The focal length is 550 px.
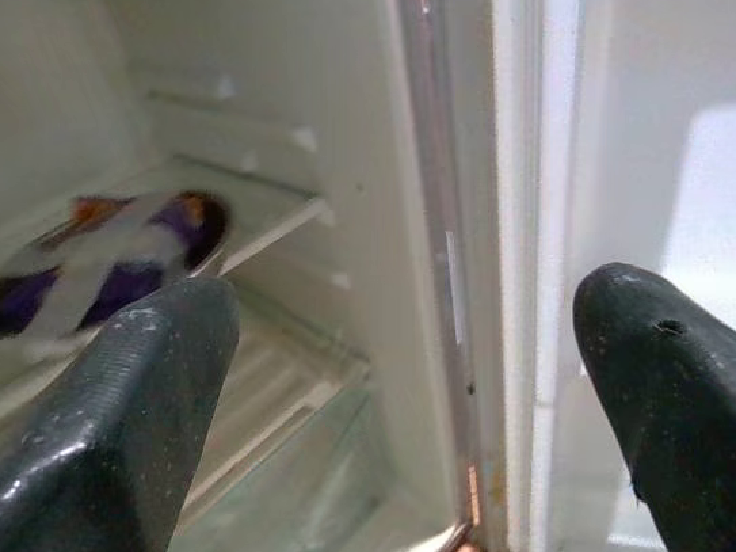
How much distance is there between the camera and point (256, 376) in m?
0.53

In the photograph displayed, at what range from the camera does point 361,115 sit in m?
0.34

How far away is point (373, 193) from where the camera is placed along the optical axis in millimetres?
375

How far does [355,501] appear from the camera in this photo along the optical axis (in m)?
0.63

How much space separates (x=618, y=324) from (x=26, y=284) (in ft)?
1.21

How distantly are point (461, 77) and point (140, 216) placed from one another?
236 mm

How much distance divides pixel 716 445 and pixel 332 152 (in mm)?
337

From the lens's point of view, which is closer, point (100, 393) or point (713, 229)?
point (100, 393)

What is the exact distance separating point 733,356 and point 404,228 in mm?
312

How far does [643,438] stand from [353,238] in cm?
34.9

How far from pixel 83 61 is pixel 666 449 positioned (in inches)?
22.81

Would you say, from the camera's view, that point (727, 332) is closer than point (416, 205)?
Yes

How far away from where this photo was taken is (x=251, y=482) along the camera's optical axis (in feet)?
1.55

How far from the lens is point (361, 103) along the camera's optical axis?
1.104ft

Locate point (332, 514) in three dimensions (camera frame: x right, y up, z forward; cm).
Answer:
(-3.9, -26.3, 60.1)

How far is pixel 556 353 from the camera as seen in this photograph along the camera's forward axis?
276 millimetres

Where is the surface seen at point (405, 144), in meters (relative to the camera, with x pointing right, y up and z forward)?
(0.024, 0.082, 0.337)

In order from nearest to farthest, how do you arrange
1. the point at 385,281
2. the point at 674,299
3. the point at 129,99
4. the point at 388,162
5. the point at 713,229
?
the point at 674,299
the point at 713,229
the point at 388,162
the point at 385,281
the point at 129,99

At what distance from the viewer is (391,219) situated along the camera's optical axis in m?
0.38

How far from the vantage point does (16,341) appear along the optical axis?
12.51 inches

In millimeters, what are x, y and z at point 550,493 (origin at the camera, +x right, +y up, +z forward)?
(121, -143, 356)

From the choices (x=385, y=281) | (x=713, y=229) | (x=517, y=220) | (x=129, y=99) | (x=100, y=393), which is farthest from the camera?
(x=129, y=99)
